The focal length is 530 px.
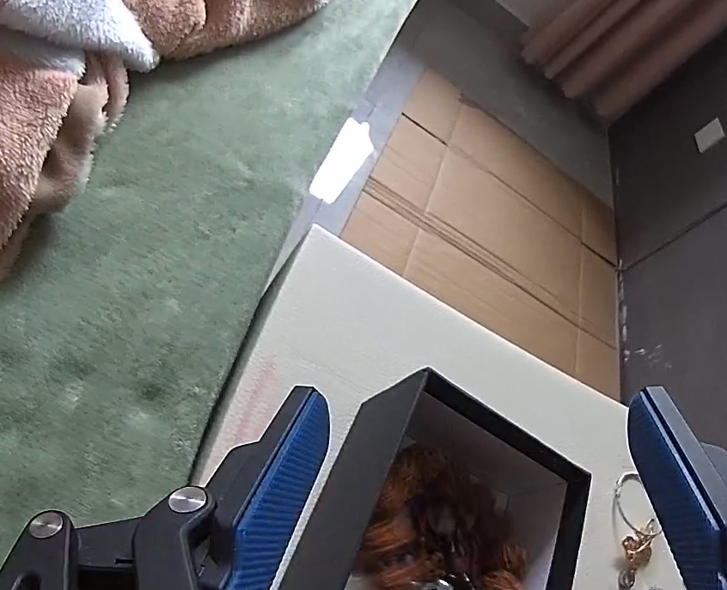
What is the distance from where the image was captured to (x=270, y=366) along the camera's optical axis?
0.240m

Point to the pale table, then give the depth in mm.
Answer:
[334, 311], 271 mm

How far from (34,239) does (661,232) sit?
128.8 cm

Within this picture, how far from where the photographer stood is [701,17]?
1128mm

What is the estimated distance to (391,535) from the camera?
19.7 centimetres

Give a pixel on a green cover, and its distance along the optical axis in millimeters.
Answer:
[42,276], 202 millimeters

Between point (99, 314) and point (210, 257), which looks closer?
point (99, 314)

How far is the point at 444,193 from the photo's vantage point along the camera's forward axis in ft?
3.466

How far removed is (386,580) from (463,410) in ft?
0.261

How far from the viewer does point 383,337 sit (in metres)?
0.279

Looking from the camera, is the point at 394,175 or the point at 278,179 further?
the point at 394,175

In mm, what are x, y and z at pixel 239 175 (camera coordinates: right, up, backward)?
(-69, 63, -279)

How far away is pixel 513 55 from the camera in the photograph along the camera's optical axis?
149.9 centimetres

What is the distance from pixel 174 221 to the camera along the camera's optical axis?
24.7cm

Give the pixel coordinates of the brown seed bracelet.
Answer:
(455, 543)

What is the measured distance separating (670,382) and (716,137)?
0.674 m

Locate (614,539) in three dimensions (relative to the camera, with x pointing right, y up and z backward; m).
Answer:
(0.153, -0.163, -0.288)

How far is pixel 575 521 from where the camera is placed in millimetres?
213

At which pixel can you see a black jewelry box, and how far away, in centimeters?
[553,526], 22.2 centimeters

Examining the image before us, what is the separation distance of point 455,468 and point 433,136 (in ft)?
3.275
